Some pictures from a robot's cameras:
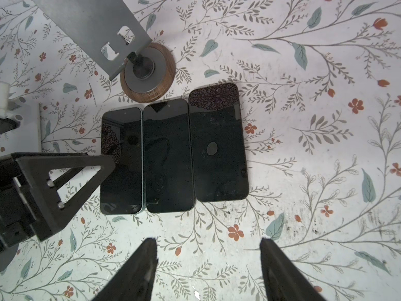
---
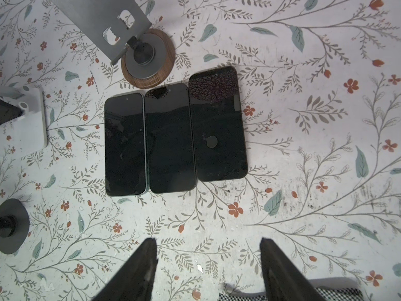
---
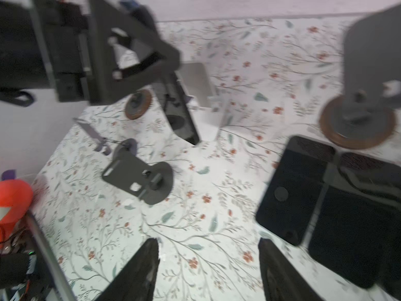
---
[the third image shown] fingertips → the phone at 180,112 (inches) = 6
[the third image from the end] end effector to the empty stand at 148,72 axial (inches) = 9
